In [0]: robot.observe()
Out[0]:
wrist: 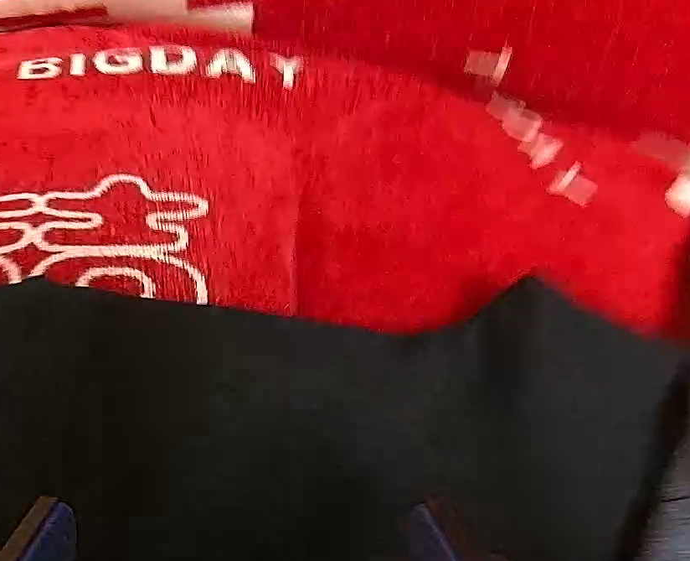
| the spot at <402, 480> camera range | 176 millimeters |
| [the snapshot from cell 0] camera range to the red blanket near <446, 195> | 316 millimeters |
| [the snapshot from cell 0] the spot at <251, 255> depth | 255 millimeters |
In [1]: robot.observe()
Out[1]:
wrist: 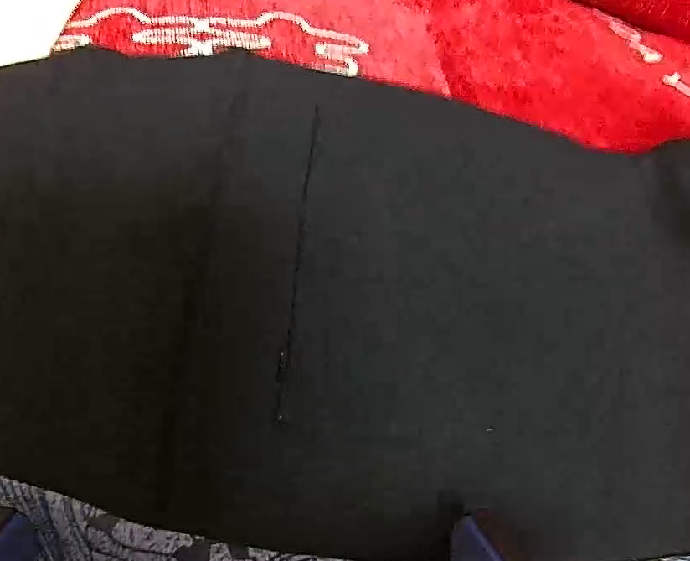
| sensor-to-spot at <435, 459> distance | 118 millimeters |
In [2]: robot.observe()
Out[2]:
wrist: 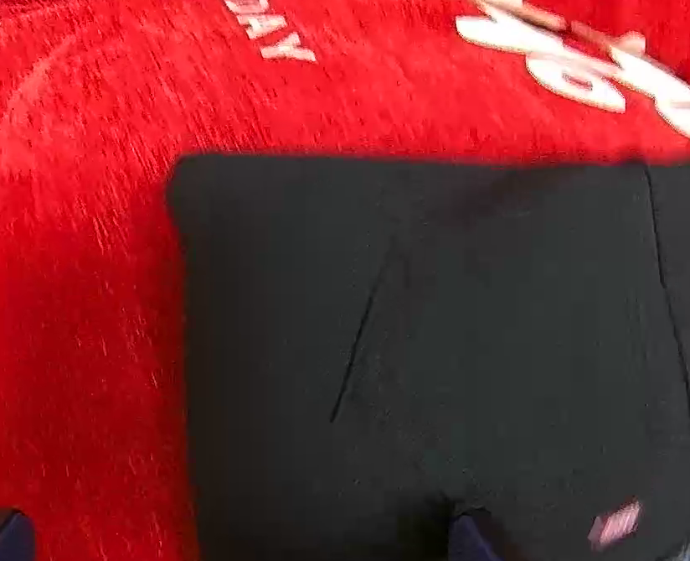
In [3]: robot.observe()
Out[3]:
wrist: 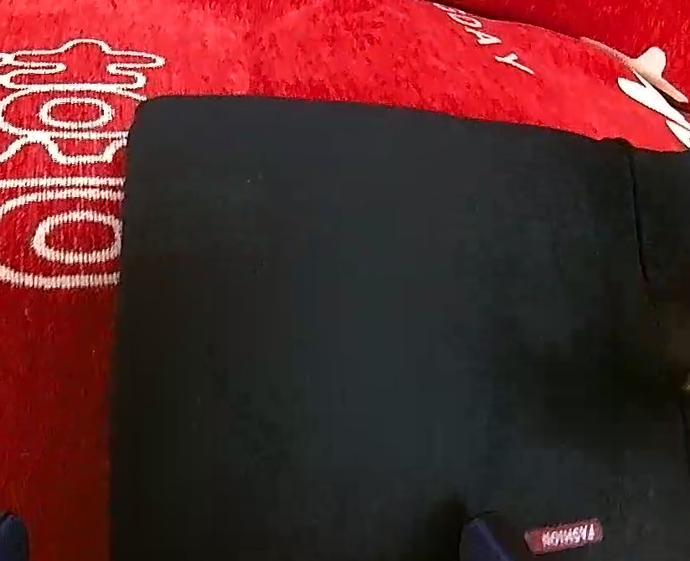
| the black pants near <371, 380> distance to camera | 116 millimeters |
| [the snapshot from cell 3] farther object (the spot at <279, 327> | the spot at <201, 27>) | the spot at <201, 27> |
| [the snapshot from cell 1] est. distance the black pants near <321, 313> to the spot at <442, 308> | 33 millimeters |
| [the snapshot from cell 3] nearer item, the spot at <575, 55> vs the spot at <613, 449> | the spot at <613, 449> |
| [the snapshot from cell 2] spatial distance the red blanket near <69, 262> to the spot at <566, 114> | 345 millimeters |
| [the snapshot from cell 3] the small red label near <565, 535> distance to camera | 106 millimeters |
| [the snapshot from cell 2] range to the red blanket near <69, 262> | 204 millimeters |
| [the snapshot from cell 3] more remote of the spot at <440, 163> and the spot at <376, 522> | the spot at <440, 163> |
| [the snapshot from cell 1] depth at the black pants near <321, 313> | 127 millimeters |
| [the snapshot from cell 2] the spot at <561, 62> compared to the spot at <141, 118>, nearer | the spot at <141, 118> |
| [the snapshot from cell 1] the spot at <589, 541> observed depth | 116 millimeters |
